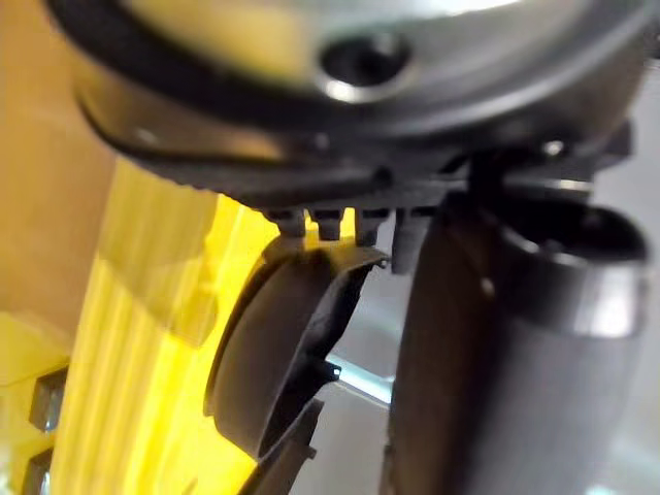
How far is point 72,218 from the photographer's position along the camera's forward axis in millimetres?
154

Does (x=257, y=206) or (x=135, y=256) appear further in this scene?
(x=135, y=256)

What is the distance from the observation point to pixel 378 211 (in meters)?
0.095

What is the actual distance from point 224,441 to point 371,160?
234mm

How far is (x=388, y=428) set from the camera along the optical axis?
78mm

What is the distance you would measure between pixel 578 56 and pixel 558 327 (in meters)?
0.036

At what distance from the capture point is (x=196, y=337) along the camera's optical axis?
0.120 meters

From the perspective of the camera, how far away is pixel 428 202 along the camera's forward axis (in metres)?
0.069

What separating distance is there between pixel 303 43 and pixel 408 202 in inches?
1.53

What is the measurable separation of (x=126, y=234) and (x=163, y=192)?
0.069ft

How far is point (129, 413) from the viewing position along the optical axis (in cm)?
11.9

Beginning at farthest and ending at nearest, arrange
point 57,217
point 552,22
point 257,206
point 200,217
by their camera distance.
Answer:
point 57,217
point 200,217
point 257,206
point 552,22

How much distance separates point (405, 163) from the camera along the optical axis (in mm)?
50

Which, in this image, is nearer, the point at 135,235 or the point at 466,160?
the point at 466,160

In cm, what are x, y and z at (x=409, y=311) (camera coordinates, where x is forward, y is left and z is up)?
(6.9, -1.5, -1.1)

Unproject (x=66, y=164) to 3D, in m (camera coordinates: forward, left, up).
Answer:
(0.151, 0.136, 0.049)

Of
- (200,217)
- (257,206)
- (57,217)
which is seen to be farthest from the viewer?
(57,217)

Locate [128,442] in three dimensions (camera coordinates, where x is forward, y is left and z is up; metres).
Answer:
(0.123, 0.086, -0.072)

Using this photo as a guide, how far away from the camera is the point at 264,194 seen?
2.51 inches

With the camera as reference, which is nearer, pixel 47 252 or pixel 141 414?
pixel 141 414

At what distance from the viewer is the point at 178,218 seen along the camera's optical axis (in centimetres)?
9.8

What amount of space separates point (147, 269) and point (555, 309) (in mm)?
114

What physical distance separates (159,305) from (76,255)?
9.2 cm
